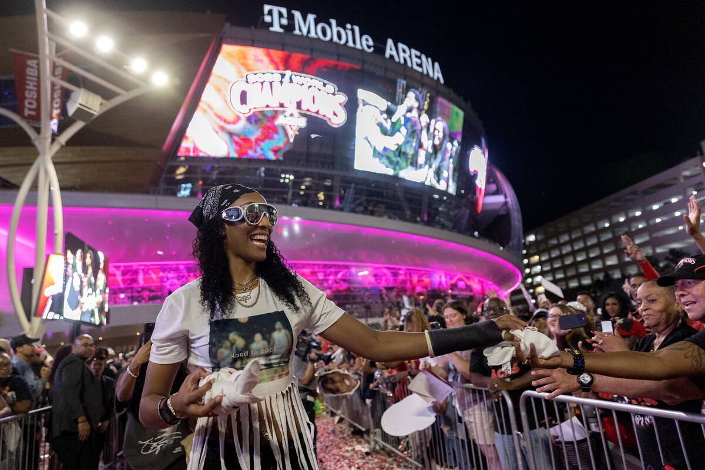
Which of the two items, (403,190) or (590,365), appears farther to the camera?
(403,190)

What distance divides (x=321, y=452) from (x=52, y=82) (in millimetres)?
12861

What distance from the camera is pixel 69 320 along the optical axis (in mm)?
8008

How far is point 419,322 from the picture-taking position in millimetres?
5410

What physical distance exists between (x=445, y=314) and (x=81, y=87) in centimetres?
1048

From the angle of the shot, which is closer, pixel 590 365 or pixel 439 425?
pixel 590 365

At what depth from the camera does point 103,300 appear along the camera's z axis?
1041 centimetres

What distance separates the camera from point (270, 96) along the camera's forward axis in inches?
968

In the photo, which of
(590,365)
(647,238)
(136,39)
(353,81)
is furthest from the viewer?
(647,238)

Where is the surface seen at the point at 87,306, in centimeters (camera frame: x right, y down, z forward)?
(-548, 148, 909)

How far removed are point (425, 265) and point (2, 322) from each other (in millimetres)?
22117

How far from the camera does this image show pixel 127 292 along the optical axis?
2227 centimetres

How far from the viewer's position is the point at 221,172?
25.6 m

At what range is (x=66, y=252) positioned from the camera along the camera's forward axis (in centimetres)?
848

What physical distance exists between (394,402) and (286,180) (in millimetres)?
22402

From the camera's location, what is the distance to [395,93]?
30625 mm

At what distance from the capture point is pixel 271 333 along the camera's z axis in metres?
1.86

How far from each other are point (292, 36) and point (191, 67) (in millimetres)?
6789

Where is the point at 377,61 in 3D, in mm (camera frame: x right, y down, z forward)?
(1722, -11972, 30312)

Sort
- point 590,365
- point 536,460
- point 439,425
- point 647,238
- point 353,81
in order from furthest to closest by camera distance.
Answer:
1. point 647,238
2. point 353,81
3. point 439,425
4. point 536,460
5. point 590,365

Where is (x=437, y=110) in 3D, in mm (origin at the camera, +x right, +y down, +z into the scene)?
(6307, -9231, 32656)

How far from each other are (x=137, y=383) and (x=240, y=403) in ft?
8.59
